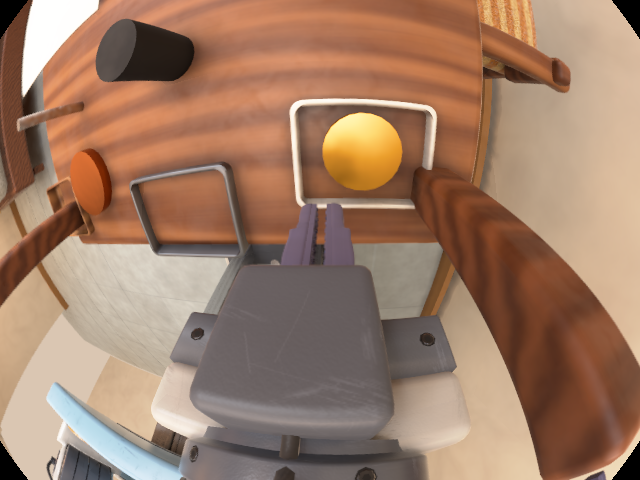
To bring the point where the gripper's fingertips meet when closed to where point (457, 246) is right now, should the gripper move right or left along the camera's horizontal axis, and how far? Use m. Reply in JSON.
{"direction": "right", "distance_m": 0.095}

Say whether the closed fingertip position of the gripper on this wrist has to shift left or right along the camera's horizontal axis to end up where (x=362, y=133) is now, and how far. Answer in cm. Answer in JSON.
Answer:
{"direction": "right", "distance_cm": 3.5}

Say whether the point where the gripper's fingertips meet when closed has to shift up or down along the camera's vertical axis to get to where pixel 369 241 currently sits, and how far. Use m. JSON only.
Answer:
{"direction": "down", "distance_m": 0.021}

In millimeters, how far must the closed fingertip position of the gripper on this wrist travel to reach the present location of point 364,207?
78

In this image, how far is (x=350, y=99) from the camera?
0.175m

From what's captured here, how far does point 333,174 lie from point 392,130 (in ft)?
0.220

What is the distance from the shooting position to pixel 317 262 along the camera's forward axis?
0.816 metres

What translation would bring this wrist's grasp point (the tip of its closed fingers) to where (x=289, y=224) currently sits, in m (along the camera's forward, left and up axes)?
(0.094, 0.037, -0.001)

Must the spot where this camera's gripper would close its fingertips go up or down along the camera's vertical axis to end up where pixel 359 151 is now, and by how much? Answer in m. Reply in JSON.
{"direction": "up", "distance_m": 0.058}

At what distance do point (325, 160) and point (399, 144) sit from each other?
0.224 ft

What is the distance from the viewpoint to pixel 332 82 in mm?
178

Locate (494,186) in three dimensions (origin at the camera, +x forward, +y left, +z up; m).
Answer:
(0.783, -0.773, 0.237)

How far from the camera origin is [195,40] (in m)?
0.146

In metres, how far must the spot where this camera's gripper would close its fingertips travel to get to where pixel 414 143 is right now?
0.129

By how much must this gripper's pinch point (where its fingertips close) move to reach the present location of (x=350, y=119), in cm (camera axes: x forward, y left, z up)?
(0.5, -2.4, 8.2)

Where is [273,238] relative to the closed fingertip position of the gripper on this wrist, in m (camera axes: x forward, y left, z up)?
(0.106, 0.058, -0.018)

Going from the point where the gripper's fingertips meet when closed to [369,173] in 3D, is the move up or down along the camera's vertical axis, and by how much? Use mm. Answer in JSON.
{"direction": "up", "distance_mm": 41}

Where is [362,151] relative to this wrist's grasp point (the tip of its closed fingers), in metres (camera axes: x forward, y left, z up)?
(0.020, -0.036, 0.058)

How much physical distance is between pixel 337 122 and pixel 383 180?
2.66 inches

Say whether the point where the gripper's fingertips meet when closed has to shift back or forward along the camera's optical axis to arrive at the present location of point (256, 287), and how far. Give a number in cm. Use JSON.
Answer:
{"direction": "back", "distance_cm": 12.2}
